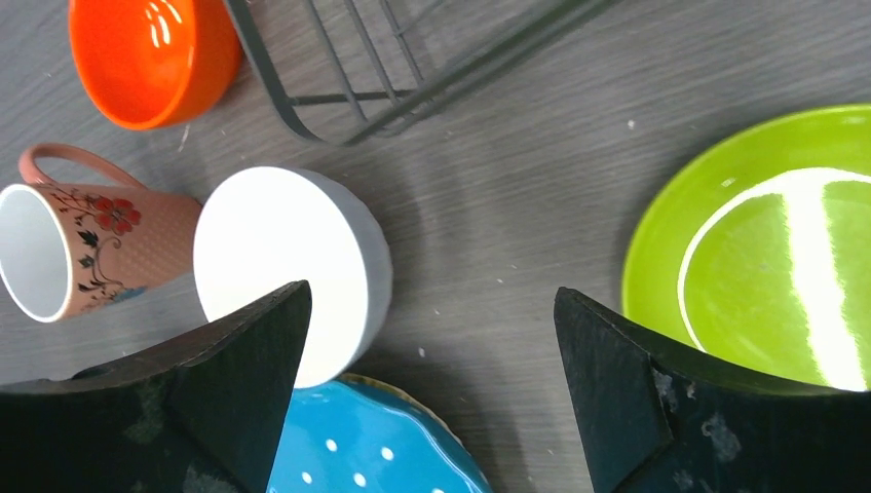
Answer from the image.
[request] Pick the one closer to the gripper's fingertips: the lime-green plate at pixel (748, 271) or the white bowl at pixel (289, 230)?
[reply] The white bowl.
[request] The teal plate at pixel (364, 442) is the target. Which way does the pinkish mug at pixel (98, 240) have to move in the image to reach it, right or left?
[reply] Right.
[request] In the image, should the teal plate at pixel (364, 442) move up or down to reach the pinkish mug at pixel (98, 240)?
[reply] Up.
